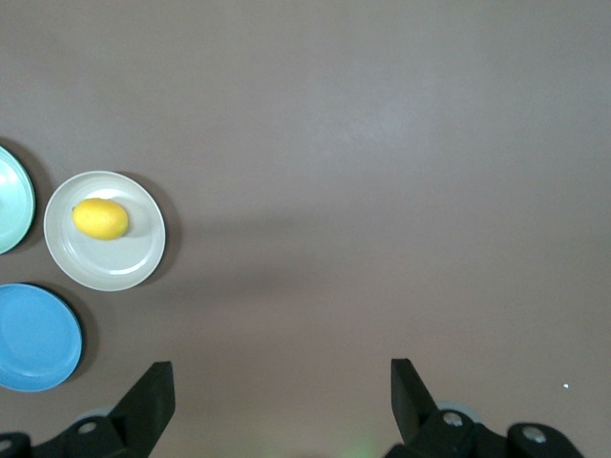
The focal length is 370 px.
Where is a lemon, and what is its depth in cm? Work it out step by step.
Position in the image: (100, 218)
Endpoints: (96, 238), (103, 199)
Apparent size = sqrt((103 - 96)**2 + (238 - 199)**2) = 40 px
Real size ~ 6.0 cm
Distance from the camera = focal length * real size / apparent size = 370 * 6.0 / 40 = 55.5 cm
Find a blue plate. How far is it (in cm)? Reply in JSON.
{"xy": [41, 341], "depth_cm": 64.1}
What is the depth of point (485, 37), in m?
0.556
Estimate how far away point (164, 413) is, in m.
0.139
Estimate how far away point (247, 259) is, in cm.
61.8
